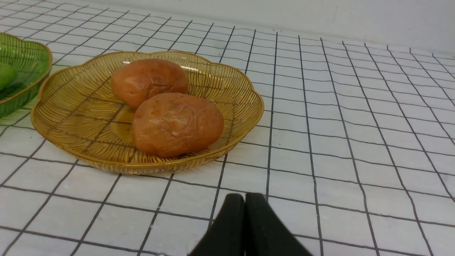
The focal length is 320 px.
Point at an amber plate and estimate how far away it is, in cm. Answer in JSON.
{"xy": [81, 117], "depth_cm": 39.0}
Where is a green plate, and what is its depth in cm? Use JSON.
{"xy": [26, 54], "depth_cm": 47.1}
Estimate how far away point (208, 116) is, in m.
0.330
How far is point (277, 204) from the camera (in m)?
0.313
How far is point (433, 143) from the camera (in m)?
0.421
